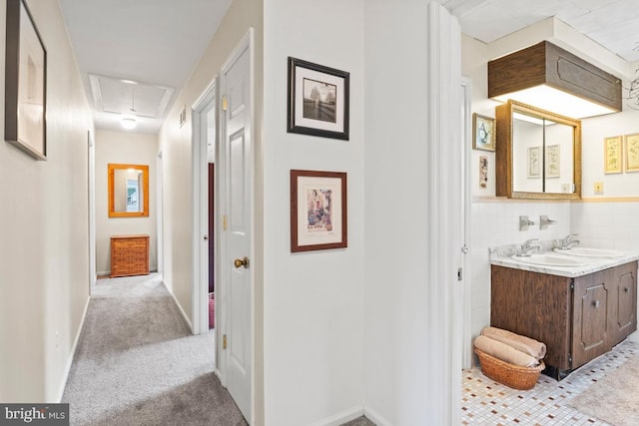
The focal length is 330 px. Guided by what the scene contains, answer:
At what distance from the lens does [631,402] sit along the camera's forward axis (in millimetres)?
2139

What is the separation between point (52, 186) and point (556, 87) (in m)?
3.43

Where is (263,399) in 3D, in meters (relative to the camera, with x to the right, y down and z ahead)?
(-0.28, 0.94, 1.68)

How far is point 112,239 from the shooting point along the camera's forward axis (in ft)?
18.3

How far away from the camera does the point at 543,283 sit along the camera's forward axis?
94.6 inches

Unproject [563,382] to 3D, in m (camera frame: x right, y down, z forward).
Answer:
(1.73, 1.21, 2.37)

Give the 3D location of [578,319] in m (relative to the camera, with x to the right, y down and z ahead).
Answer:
(1.81, 0.75, 2.33)

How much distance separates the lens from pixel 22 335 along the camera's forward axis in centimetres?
133

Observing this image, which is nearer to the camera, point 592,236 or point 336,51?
point 336,51

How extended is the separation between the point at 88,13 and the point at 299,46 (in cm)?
165

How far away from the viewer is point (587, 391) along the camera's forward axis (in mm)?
2262

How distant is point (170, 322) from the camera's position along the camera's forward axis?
351cm

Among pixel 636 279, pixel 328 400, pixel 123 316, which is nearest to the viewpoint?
pixel 328 400

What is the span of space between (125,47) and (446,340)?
10.5ft

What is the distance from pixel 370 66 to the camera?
1944 millimetres

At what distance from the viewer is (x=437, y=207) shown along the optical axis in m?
1.56

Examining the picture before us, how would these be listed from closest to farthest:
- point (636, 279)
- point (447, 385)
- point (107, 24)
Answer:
point (447, 385), point (107, 24), point (636, 279)

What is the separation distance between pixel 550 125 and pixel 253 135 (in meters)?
2.86

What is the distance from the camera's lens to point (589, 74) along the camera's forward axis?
273 centimetres

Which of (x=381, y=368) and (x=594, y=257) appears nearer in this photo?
(x=381, y=368)

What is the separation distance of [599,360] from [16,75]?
405 centimetres

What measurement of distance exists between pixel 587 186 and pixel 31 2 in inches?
173

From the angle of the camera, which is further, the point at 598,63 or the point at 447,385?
the point at 598,63
